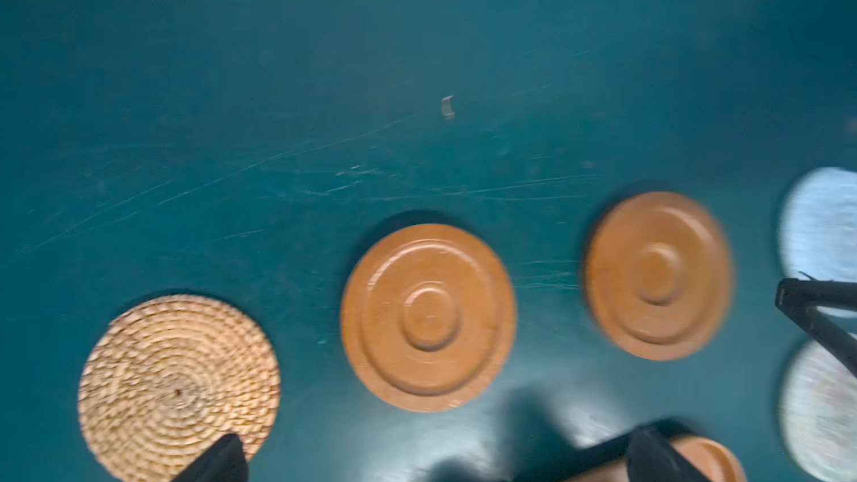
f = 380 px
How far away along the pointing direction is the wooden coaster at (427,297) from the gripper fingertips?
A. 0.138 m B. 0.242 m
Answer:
A
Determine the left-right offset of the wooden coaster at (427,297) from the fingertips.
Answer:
0.002 m to the left
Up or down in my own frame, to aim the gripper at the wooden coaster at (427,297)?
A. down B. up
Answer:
A
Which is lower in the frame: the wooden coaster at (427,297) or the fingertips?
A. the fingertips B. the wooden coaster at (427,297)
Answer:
A
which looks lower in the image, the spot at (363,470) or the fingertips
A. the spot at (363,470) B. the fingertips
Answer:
A
